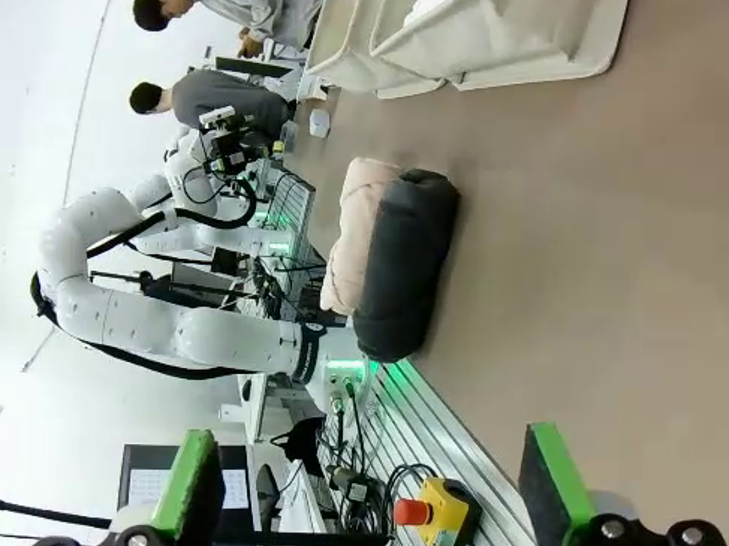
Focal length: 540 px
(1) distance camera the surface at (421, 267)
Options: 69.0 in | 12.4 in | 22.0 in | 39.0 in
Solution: 22.0 in
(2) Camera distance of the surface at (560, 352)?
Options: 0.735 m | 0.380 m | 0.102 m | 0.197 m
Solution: 0.380 m
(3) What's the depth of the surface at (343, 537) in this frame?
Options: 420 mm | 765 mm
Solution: 765 mm
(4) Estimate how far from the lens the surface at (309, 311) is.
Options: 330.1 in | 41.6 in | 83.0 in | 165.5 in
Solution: 83.0 in
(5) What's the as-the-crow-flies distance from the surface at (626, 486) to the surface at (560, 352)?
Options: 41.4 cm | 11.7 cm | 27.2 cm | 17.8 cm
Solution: 11.7 cm
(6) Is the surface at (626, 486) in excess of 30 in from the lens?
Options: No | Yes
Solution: No
